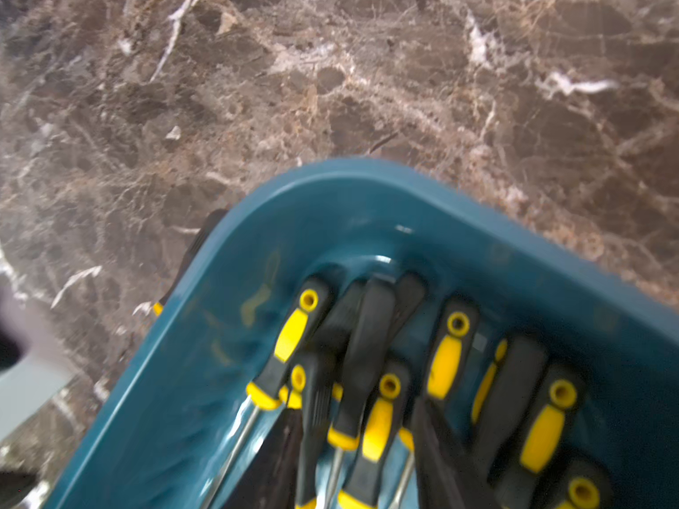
* **depth to the point at (x=256, y=226):** 0.097 metres
* **viewer distance to the point at (x=96, y=354):** 0.181 metres
* **closer: the point at (x=366, y=199) or the point at (x=21, y=172):** the point at (x=366, y=199)
* **camera range to the point at (x=614, y=458):** 0.103 metres
* **the point at (x=181, y=372) depth:** 0.107 metres
